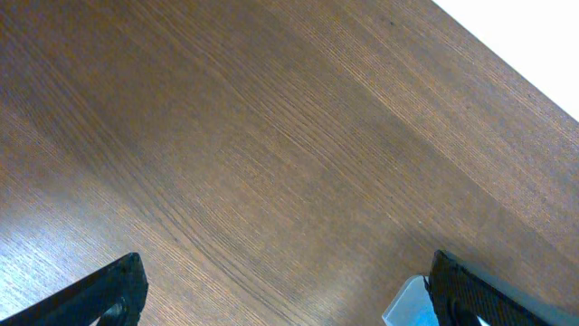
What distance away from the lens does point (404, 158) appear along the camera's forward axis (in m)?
0.349

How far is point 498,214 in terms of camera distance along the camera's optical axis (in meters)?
0.351

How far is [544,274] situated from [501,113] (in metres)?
0.201

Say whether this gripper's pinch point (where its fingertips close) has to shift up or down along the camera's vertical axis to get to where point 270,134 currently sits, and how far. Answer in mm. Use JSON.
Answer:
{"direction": "up", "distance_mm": 67}

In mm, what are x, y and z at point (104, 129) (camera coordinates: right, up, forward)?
(-210, 39, 328)

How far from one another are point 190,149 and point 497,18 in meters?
0.409

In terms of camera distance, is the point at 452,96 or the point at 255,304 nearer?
the point at 255,304

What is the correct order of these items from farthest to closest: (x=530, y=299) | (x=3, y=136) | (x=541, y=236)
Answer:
(x=541, y=236), (x=3, y=136), (x=530, y=299)

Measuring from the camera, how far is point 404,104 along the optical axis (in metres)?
0.354

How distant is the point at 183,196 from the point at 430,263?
0.294m

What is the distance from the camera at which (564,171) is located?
0.361 m

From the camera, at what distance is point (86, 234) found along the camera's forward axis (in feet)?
1.046

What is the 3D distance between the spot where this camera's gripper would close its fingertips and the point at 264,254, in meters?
0.246

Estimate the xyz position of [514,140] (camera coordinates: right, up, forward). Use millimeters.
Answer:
(276, 28, 360)

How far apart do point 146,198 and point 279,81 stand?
20.1cm

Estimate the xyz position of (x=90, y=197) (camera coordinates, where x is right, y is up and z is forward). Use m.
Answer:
(-0.221, -0.038, 0.322)

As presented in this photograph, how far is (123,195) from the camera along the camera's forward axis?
1.064 feet

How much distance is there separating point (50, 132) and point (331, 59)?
0.331 metres

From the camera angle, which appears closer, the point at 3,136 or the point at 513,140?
the point at 3,136

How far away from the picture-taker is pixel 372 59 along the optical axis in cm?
35.5

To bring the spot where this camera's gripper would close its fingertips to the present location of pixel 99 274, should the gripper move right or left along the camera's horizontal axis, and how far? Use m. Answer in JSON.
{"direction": "left", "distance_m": 0.049}

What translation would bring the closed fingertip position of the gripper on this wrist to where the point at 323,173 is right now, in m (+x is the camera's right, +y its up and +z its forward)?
(0.039, 0.023, 0.246)

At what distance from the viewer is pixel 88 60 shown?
0.333 m

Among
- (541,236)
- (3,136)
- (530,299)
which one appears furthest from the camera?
(541,236)

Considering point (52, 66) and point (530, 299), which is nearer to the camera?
point (530, 299)

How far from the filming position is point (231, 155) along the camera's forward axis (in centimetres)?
33.6

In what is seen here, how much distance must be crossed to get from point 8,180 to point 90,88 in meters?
0.132
